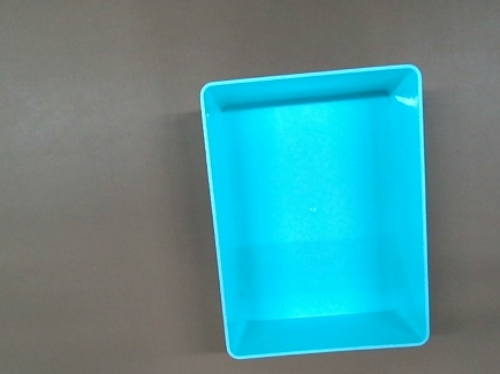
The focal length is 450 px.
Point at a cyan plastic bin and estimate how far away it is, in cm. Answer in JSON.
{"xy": [316, 159], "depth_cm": 60.5}
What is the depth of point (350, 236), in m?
0.620
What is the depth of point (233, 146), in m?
0.604
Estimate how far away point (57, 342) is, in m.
0.651
